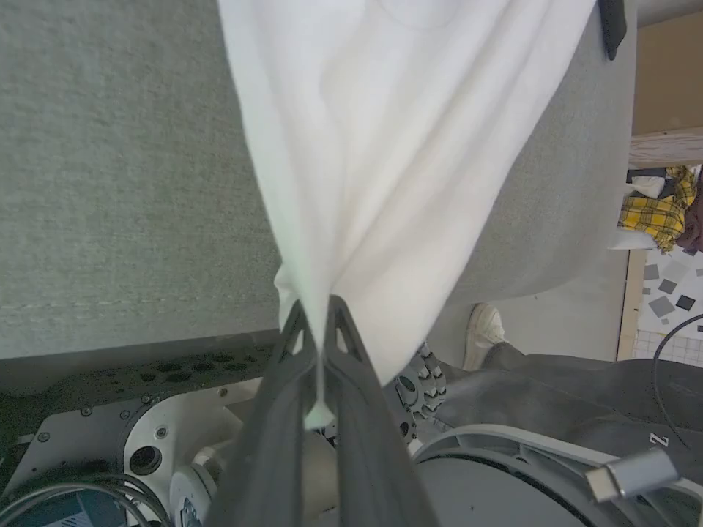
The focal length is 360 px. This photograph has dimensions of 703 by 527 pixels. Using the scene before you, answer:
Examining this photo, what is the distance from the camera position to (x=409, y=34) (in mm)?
144

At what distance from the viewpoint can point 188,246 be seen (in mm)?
125

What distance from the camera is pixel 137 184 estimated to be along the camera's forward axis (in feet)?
0.357

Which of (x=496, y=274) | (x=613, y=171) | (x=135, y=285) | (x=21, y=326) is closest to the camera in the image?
(x=21, y=326)

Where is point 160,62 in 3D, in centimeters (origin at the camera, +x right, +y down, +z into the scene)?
(-5.8, -6.1, 10.4)

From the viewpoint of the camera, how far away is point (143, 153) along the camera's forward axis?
0.353 feet

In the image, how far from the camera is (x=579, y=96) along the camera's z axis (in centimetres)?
30.2

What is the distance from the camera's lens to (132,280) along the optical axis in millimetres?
115

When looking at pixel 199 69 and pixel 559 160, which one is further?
pixel 559 160

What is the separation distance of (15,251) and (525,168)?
0.922 feet

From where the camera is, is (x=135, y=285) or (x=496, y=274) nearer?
(x=135, y=285)

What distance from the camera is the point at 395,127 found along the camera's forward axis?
0.462 ft

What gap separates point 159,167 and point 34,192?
0.111 feet

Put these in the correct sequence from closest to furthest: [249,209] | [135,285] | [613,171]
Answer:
[135,285] → [249,209] → [613,171]

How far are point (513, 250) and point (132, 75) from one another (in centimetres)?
27.1

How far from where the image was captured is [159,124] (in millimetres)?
108

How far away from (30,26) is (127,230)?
0.193ft

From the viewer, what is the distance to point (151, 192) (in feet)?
0.368

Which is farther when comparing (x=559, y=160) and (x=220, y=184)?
(x=559, y=160)

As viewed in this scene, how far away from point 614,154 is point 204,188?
1.399 feet

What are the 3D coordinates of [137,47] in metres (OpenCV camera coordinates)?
(-0.063, -0.063, 0.099)

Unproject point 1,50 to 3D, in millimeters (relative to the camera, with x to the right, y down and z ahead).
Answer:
(-88, -54, 80)

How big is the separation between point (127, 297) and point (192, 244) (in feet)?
0.090
